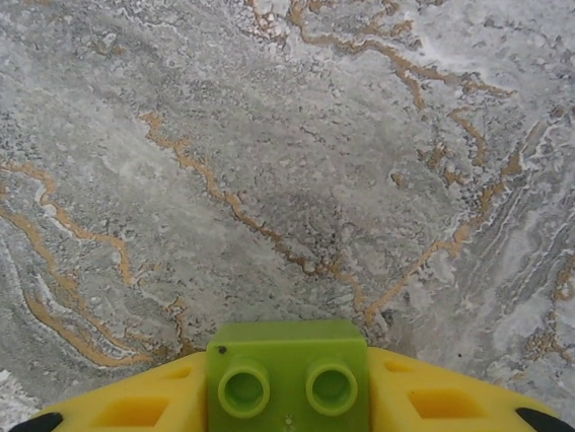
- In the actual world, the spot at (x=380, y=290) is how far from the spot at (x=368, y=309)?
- Approx. 6 mm
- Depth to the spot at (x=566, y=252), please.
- Approx. 99 mm
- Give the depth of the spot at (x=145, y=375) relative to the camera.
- Approx. 78 mm
